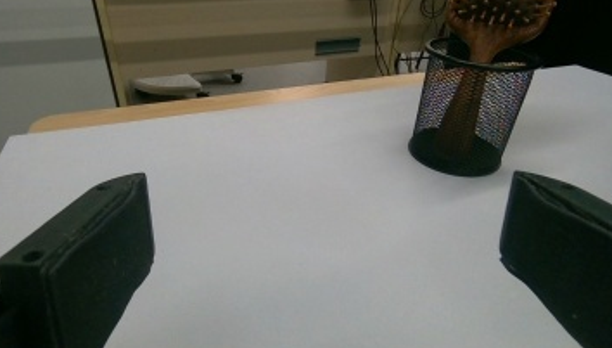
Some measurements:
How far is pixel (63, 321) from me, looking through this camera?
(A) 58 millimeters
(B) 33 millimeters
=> (A) 58 millimeters
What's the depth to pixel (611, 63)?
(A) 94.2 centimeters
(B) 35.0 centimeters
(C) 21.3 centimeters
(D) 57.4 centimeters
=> (A) 94.2 centimeters
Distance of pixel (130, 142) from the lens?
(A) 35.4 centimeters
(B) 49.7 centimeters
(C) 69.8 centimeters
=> (A) 35.4 centimeters
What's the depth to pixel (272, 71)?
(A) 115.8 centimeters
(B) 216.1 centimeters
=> (B) 216.1 centimeters
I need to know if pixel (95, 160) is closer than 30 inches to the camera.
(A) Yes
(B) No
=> (A) Yes
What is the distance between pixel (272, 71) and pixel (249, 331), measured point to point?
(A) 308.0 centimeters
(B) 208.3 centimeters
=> (B) 208.3 centimeters
